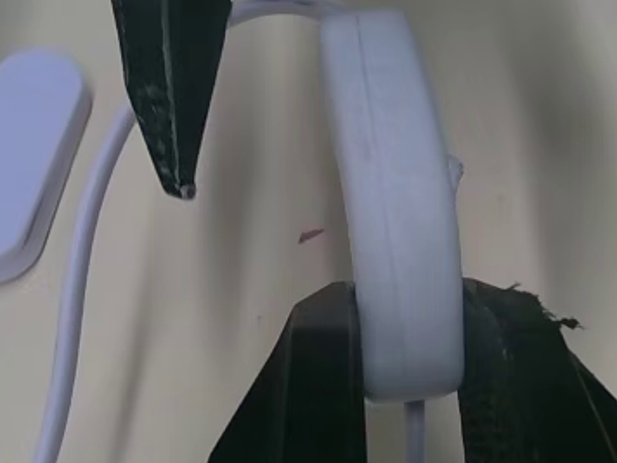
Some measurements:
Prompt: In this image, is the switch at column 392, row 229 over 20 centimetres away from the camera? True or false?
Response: false

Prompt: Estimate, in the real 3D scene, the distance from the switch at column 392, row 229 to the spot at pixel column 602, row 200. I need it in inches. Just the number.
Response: 3.9

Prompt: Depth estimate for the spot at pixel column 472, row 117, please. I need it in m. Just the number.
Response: 0.180

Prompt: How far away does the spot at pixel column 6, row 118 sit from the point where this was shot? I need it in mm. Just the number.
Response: 190

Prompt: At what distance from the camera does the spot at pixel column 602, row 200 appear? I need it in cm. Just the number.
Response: 16.1

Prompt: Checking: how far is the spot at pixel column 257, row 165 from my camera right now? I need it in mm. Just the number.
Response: 188

